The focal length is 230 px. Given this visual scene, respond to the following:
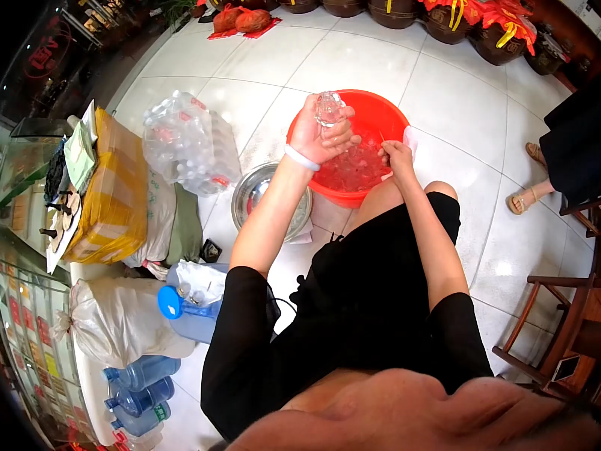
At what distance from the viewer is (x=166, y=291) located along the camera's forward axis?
0.624m

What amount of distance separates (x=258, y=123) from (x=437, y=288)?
1.028 m

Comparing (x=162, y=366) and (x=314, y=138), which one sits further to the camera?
(x=162, y=366)

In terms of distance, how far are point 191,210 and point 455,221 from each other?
3.206ft

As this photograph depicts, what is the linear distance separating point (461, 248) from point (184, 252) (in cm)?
111.0

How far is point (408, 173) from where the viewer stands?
40.6 centimetres

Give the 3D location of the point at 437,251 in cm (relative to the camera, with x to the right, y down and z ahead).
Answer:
(23.3, 4.5, 34.4)

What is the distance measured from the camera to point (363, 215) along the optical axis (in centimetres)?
51.0

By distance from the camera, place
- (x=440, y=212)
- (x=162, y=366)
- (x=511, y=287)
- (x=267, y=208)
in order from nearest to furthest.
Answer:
(x=267, y=208) < (x=440, y=212) < (x=511, y=287) < (x=162, y=366)

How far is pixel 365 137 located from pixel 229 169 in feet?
1.898

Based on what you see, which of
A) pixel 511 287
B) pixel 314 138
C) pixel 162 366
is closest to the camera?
pixel 314 138

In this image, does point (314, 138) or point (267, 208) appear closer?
point (314, 138)

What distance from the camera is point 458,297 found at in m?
0.290

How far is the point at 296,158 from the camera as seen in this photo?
12.70 inches

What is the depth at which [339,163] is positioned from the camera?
0.800m

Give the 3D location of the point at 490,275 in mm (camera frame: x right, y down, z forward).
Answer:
(772, 210, 689)

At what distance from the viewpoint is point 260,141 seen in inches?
40.60

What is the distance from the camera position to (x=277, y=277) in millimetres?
892

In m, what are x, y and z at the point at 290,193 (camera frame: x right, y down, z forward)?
(-0.016, -0.048, 0.344)

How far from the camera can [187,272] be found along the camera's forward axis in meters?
0.641

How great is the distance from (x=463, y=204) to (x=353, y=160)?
486 mm

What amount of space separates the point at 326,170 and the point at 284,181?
51.6 cm

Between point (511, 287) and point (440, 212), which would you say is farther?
point (511, 287)
